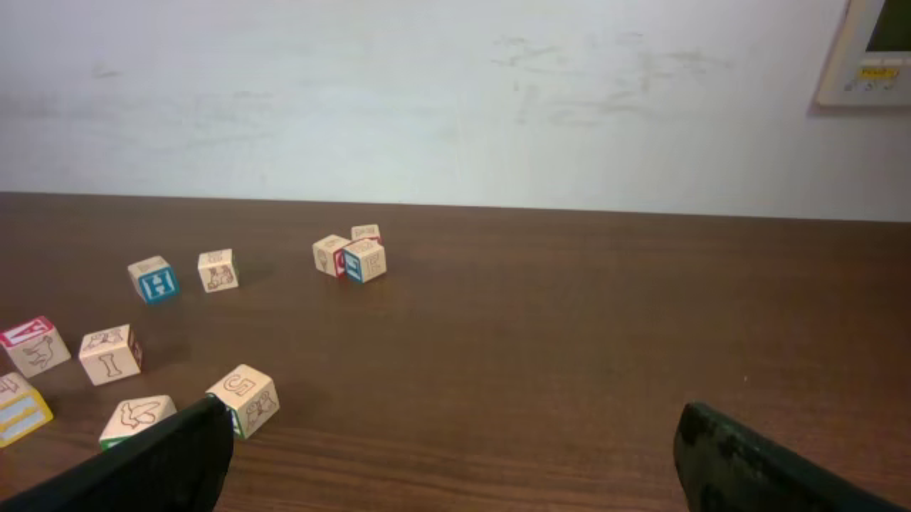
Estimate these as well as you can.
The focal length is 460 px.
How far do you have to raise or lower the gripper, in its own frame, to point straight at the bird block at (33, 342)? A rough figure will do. Down by 0.13 m.
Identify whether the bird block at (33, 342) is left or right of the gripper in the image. Left.
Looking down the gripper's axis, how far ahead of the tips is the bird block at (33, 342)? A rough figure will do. 0.21 m.
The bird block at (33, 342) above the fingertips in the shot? Yes.
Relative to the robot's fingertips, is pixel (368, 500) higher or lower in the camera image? Lower.
